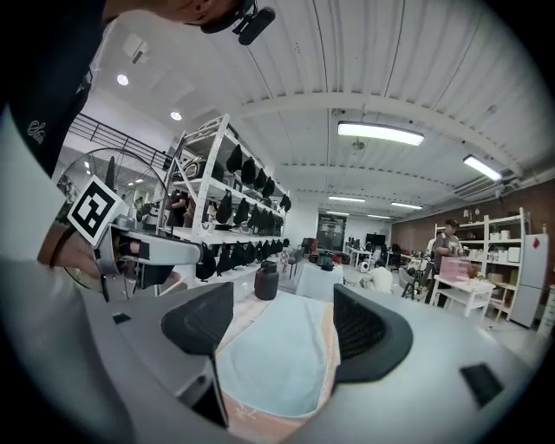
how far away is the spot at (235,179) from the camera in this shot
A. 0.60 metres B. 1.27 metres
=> B. 1.27 metres
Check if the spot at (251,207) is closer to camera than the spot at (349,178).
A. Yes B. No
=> A. Yes
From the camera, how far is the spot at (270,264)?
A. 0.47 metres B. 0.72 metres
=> B. 0.72 metres
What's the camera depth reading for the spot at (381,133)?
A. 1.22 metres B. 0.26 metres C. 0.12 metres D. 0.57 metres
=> A. 1.22 metres
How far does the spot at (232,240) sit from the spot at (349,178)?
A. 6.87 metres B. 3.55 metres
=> B. 3.55 metres
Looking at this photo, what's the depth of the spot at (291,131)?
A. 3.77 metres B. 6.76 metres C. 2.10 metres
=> C. 2.10 metres
